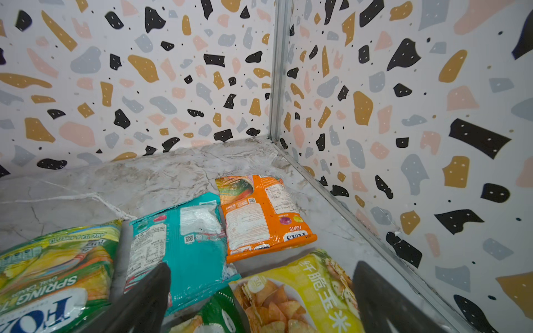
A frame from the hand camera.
[INFO] shift to point the fingers at the yellow packet at pixel <302, 291>: right: 38 mm, down: 97 mm
[INFO] TCP to the yellow packet at pixel <302, 291> along tool axis: 50 mm
